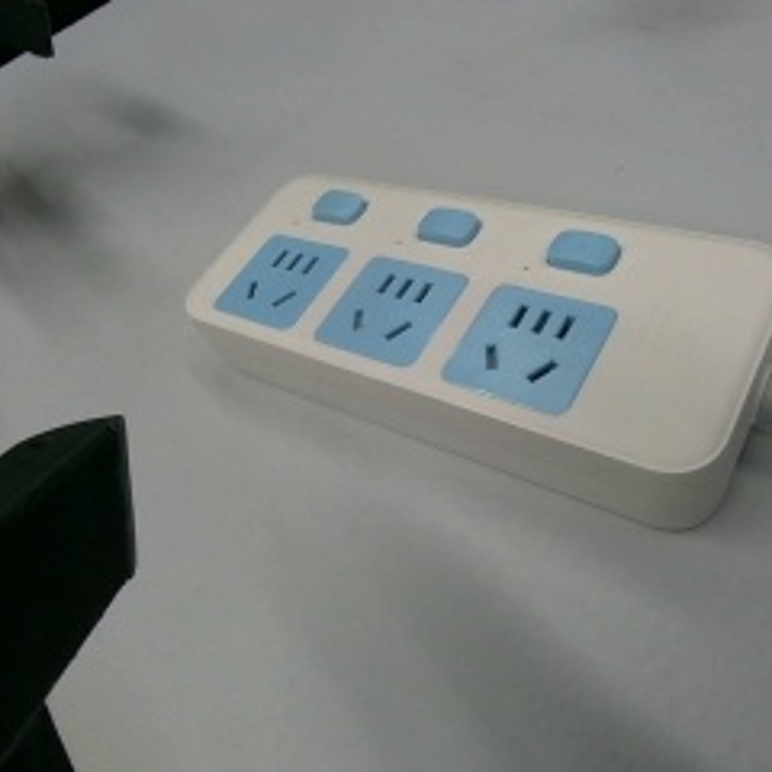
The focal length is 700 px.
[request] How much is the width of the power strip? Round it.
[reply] 3 inches.
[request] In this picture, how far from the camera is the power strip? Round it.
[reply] 7 inches.
